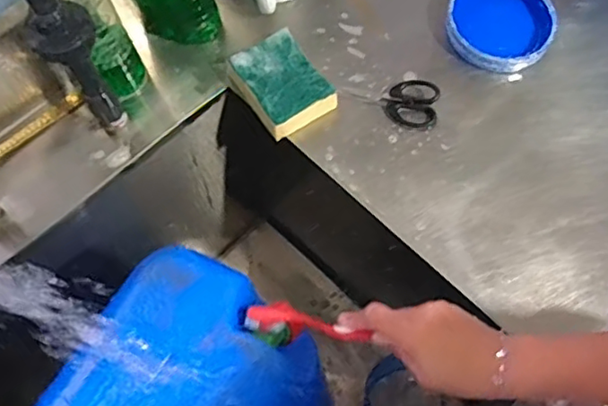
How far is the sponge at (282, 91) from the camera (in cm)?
62.9
